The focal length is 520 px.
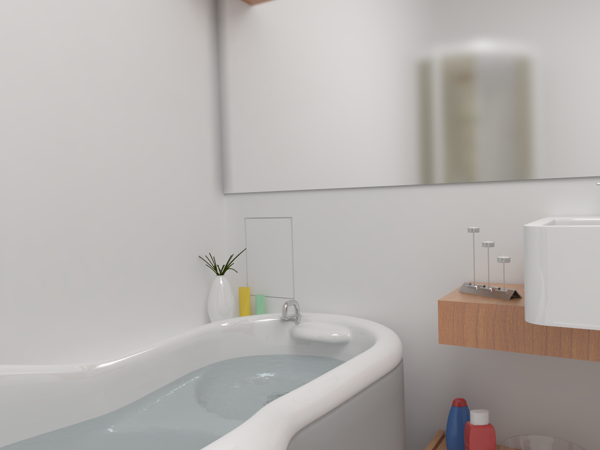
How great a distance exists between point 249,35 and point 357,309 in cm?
119

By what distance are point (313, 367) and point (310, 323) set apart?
21 cm

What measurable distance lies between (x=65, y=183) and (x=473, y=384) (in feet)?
4.86

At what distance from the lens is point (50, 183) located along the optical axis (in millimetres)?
1566

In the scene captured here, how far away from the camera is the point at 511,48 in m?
1.64

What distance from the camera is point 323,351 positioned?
1.90 metres

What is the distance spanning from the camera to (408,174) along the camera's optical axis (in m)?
1.83

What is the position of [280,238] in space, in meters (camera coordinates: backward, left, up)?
(-2.13, 0.08, -0.06)

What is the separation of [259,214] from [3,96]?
1034 millimetres

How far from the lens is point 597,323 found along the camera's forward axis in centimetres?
108

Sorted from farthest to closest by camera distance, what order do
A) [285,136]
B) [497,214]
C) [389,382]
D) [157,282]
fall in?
[285,136] → [157,282] → [497,214] → [389,382]

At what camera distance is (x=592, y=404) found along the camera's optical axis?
5.19ft

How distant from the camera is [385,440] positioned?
1.43 meters

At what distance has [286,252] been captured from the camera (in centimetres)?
212

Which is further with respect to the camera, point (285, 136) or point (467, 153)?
point (285, 136)

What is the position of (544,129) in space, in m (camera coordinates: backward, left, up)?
(-1.60, -0.75, 0.30)

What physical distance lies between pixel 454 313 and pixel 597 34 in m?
0.92

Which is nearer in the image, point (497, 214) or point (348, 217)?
point (497, 214)

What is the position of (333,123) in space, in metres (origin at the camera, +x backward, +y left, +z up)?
(-1.97, -0.13, 0.39)

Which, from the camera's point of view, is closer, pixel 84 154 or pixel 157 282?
pixel 84 154

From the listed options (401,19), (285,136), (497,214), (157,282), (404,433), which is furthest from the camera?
(285,136)

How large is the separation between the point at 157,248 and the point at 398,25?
1183 mm

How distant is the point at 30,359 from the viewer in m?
1.51
